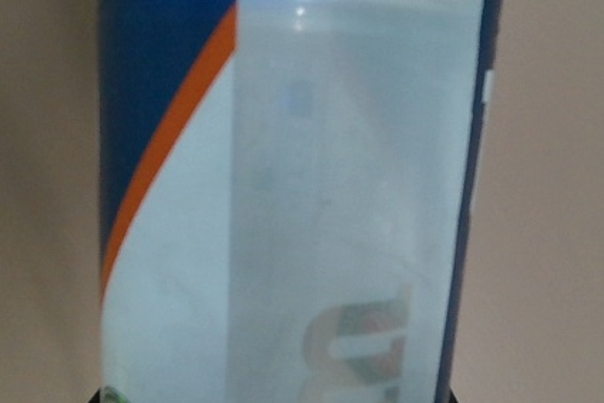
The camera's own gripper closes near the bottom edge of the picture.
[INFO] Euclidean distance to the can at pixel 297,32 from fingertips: 11.5 centimeters.
